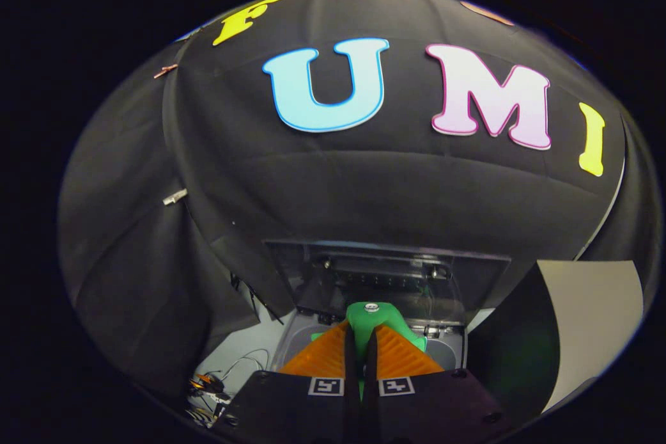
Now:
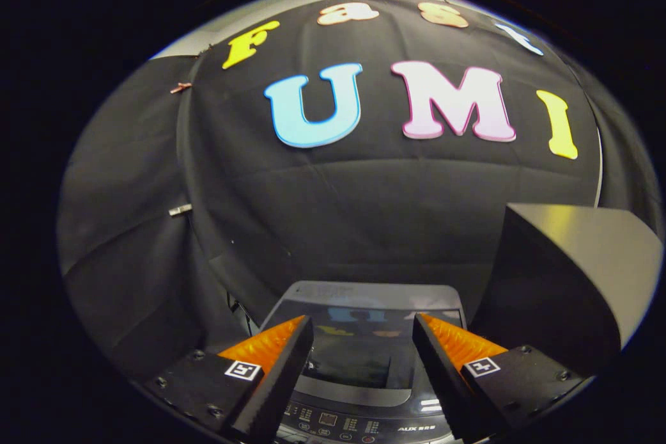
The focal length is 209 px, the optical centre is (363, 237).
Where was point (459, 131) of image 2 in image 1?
[494, 132]
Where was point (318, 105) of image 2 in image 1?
[331, 84]
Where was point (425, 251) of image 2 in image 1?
[435, 245]
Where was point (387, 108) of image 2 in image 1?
[416, 95]
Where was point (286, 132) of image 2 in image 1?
[291, 113]
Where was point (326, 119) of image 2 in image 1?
[341, 102]
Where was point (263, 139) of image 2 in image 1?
[263, 119]
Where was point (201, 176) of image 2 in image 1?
[195, 160]
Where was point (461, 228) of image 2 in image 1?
[473, 228]
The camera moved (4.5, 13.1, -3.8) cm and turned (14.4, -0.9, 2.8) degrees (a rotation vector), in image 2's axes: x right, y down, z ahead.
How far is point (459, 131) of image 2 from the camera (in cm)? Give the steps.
Match in image 1: (494, 132)
Lens distortion: too large to triangulate
Depth ≈ 47.3 cm
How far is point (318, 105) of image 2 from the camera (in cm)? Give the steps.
Match in image 1: (331, 84)
Lens distortion: too large to triangulate
Depth ≈ 47.9 cm
